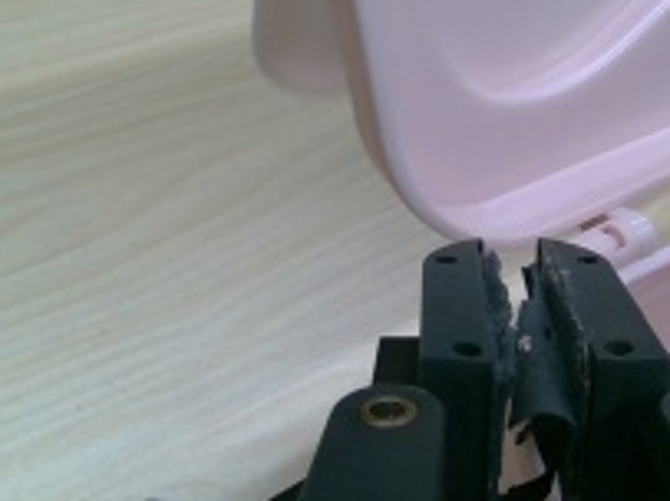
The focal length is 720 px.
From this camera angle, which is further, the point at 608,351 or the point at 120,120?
the point at 120,120

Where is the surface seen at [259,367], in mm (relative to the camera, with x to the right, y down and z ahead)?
(-24, 40, 247)

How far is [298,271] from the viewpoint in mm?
271

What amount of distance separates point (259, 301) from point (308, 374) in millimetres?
34

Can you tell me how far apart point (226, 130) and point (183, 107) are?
0.02m

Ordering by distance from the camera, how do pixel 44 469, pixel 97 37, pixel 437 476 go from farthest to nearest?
pixel 97 37 → pixel 44 469 → pixel 437 476

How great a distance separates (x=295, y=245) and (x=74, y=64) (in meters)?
0.13

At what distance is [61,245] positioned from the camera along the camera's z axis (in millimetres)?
273

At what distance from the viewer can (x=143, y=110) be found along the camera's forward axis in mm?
315

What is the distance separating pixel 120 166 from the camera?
0.972 feet

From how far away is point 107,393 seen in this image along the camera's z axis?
0.24 meters

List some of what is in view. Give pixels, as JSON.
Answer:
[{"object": "hinge", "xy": [615, 225]}]

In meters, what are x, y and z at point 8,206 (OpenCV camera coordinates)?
(-0.117, -0.016, 0.282)

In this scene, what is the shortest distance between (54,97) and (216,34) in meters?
0.08

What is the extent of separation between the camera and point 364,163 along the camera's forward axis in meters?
0.30

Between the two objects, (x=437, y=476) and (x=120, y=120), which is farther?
(x=120, y=120)

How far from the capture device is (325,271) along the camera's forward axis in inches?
10.70

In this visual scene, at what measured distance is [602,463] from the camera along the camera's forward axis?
3.02 inches
